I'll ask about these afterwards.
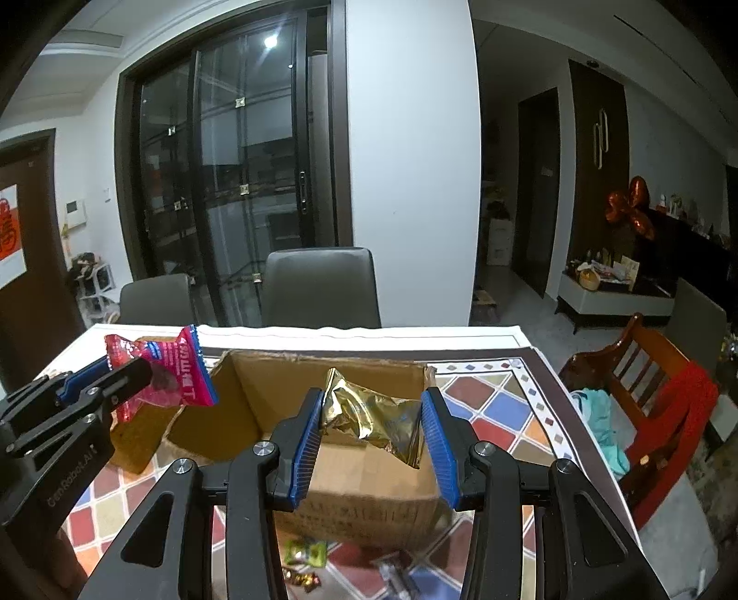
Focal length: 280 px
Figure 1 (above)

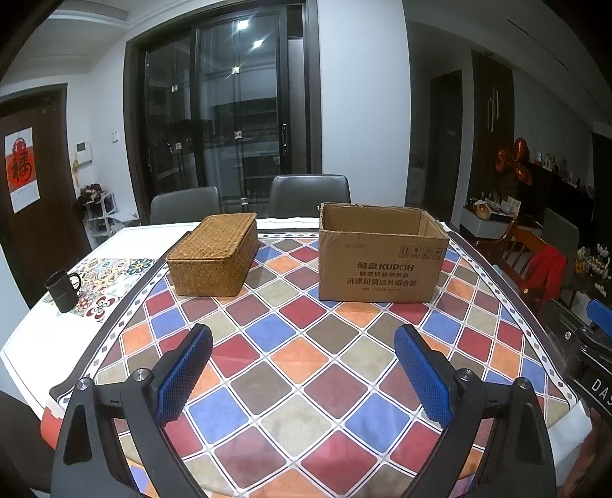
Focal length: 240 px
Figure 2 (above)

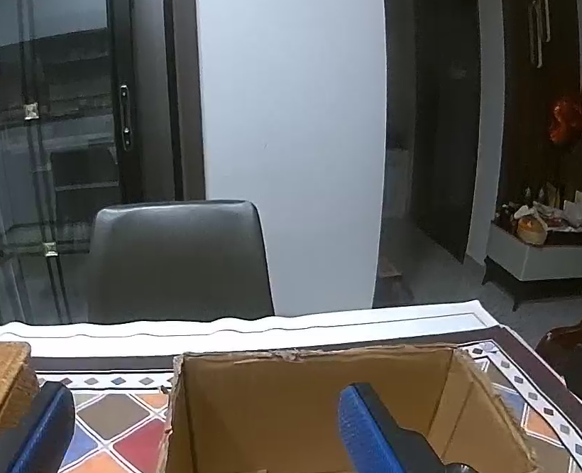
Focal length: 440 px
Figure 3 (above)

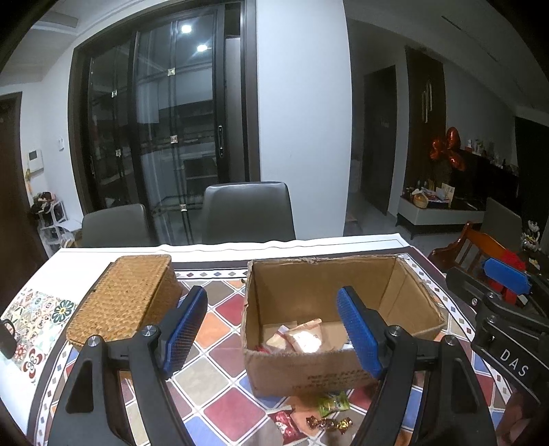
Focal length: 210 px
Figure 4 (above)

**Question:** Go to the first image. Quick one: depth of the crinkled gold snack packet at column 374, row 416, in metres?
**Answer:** 0.11m

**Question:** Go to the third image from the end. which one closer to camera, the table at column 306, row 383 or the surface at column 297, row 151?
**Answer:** The table at column 306, row 383

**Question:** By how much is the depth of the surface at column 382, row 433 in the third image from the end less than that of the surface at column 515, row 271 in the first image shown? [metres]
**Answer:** 2.93m

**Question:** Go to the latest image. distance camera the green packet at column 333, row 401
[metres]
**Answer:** 0.22m

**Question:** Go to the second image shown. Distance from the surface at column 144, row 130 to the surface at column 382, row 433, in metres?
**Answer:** 2.32m

